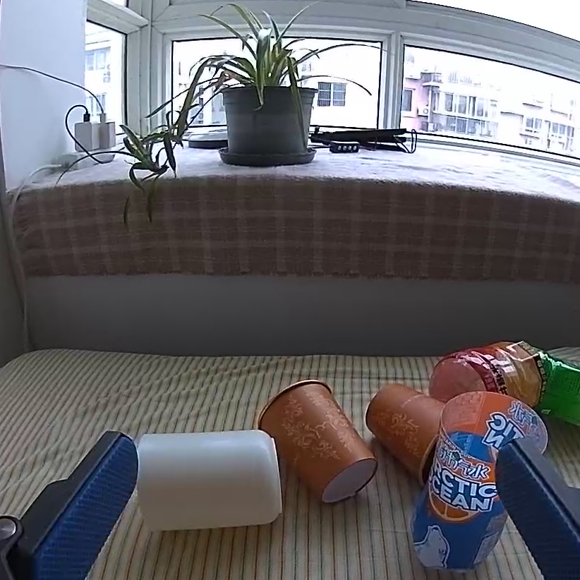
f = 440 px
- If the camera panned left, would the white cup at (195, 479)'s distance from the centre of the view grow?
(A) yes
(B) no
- B
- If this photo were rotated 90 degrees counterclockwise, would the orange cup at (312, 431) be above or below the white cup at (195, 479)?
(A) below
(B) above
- B
